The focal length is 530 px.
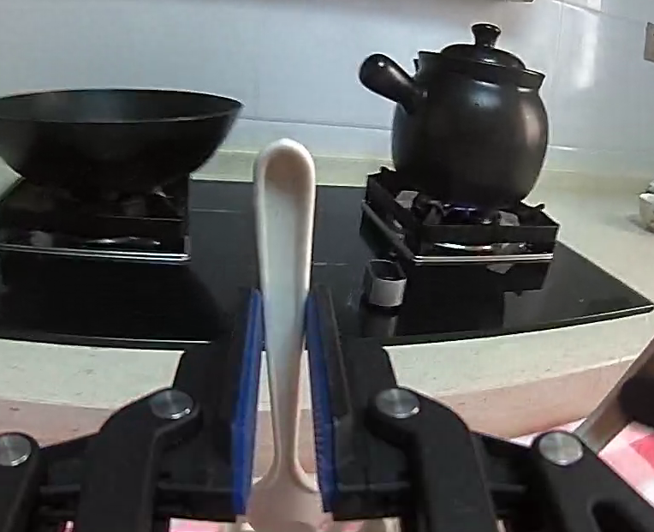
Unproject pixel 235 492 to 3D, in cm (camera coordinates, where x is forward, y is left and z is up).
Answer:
(7.2, 1.3, -3.4)

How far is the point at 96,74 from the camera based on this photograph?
30.10 inches

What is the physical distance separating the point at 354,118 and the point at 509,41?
357 millimetres

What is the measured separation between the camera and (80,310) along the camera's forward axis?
424 millimetres

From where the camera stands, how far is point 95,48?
74.6 centimetres

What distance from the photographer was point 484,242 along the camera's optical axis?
25.06 inches

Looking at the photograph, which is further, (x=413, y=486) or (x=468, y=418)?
(x=468, y=418)

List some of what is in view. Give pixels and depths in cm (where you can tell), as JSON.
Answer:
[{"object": "white spoon", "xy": [284, 261]}, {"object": "wok", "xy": [107, 132], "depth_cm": 43.2}, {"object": "black clay pot", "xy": [466, 123], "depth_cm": 58.7}]

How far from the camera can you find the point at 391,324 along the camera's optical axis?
0.485 meters

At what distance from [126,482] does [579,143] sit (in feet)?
3.939

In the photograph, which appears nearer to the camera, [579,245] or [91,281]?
[91,281]

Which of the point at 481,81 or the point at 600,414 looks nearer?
the point at 600,414

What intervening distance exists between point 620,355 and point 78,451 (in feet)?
1.693

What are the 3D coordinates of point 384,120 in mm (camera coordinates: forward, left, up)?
(929, -107, 261)

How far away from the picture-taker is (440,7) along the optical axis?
864mm

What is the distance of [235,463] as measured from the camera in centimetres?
7.7

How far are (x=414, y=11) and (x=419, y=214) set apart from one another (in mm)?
457

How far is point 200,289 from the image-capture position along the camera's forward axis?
1.627ft
